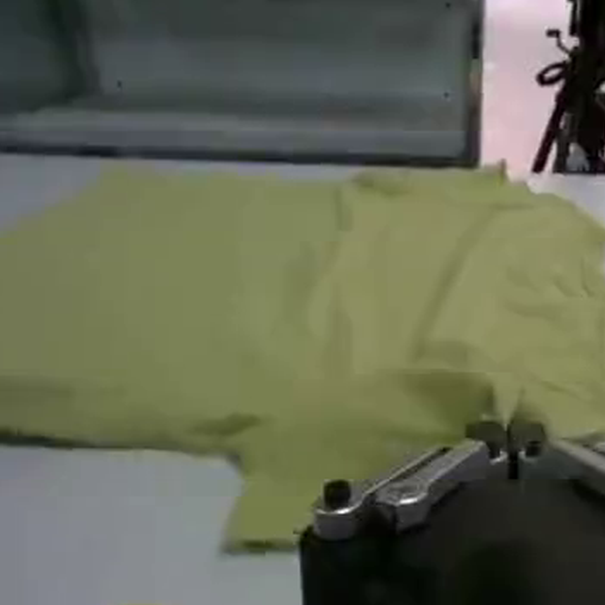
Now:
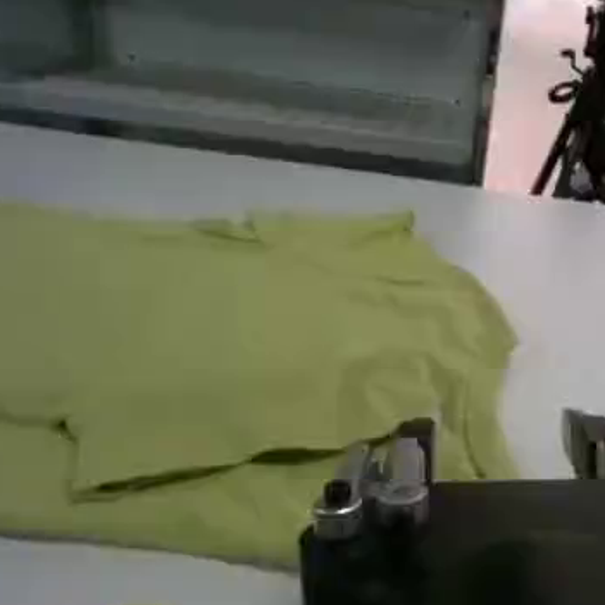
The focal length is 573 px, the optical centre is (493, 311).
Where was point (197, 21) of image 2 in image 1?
[181, 41]
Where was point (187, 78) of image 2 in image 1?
[176, 99]
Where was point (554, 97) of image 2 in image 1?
[543, 80]
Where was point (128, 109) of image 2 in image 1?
[122, 134]
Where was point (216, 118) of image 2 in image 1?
[209, 134]
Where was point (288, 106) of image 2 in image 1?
[279, 115]
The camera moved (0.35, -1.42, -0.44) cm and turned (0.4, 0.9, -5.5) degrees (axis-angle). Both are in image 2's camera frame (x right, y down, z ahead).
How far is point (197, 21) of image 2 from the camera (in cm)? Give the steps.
In image 1: (181, 41)
Lens distortion: small
Without the rotation = (181, 41) rotated by (-0.4, -0.9, 5.5) degrees = (198, 14)
Disparity in y = 14 − 21 = -7 px, too small to triangulate
Estimated depth ≈ 131.6 cm
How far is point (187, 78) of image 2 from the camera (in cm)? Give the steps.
In image 1: (176, 99)
Lens distortion: small
Without the rotation = (176, 99) rotated by (-0.4, -0.9, 5.5) degrees = (187, 72)
Disparity in y = 72 − 78 = -6 px, too small to triangulate
Estimated depth ≈ 127.9 cm
